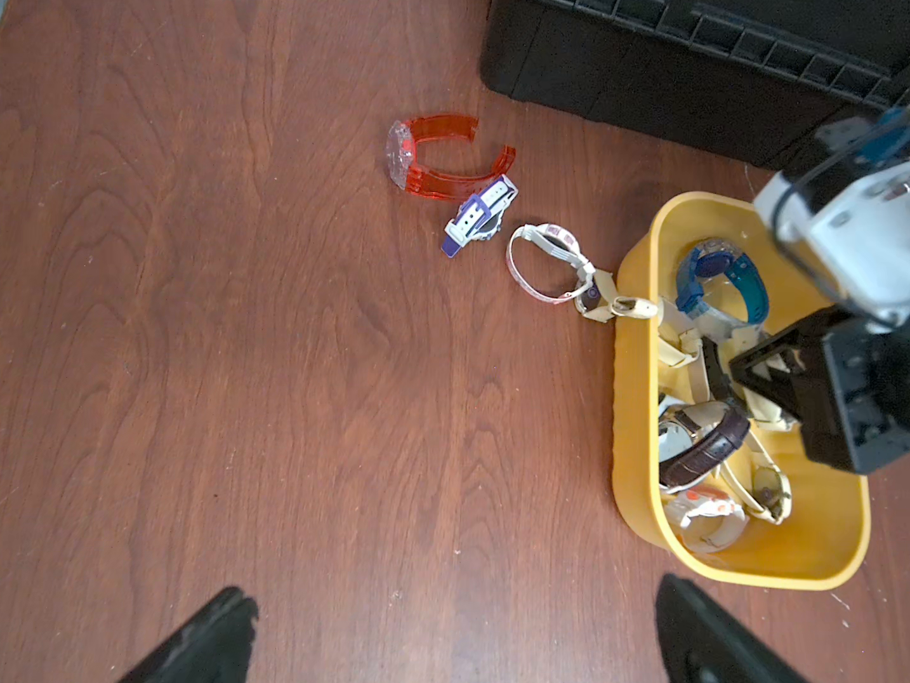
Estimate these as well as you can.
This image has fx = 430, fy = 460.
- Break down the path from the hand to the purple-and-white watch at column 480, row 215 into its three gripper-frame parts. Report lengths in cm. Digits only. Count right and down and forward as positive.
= (1.3, -3.1, 24.8)
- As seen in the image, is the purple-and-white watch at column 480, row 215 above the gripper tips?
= yes
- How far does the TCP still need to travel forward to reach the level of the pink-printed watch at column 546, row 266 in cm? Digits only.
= 27.8
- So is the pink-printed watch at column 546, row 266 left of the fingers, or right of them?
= right
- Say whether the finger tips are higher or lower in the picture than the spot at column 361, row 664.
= higher
